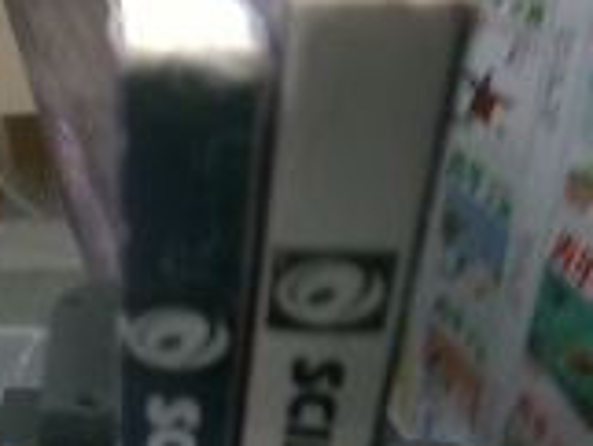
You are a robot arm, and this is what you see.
What's the z-distance of the point at (x=31, y=259) from the camera?
[1] 165.6 cm [2] 102.8 cm
Answer: [1]
Nearer to camera: the point at (x=270, y=318), or the point at (x=458, y=399)?
[1] the point at (x=458, y=399) [2] the point at (x=270, y=318)
Answer: [2]
Depth reading at the point at (x=465, y=300)?
[1] 17.9 cm [2] 33.9 cm [3] 64.3 cm
Answer: [1]
What's the distance between the point at (x=495, y=75) and the point at (x=458, y=399)?
[1] 7.6 cm [2] 5.2 cm [3] 11.0 cm [4] 15.9 cm
Answer: [1]
In this picture, how far from the camera is the point at (x=9, y=93)?
[1] 148.9 cm [2] 44.5 cm [3] 81.4 cm [4] 24.3 cm
Answer: [1]
Estimate how far the point at (x=9, y=93) lies from the point at (x=425, y=178) in the physical scene.
[1] 156.4 cm [2] 234.3 cm
Answer: [1]
What is the direct line distance between the point at (x=31, y=259) and the point at (x=465, y=300)?
[1] 111.1 cm [2] 159.6 cm [3] 329.0 cm [4] 229.1 cm
Answer: [2]
closest to cam between the point at (x=495, y=75) and the point at (x=425, y=178)?
[1] the point at (x=425, y=178) [2] the point at (x=495, y=75)
Answer: [1]
